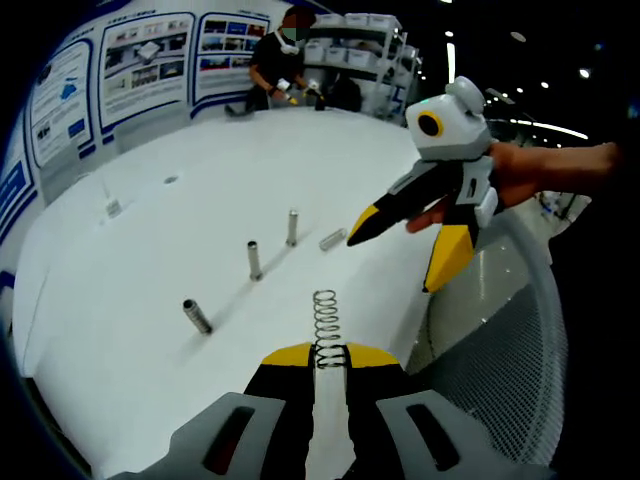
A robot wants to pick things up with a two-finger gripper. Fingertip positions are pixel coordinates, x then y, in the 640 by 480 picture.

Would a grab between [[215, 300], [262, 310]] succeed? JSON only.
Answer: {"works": false, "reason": "misses"}

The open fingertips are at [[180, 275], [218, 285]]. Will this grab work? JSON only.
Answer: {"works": false, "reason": "misses"}

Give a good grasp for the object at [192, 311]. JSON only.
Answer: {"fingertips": [[185, 328], [211, 308]]}

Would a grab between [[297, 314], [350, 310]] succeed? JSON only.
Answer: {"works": true}

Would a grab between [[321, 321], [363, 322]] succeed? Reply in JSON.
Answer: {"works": false, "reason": "finger_hits_object"}

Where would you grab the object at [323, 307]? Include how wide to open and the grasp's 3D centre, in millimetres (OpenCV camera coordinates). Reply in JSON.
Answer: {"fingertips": [[303, 312], [346, 312]], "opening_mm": 51, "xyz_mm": [2, 80, 241]}

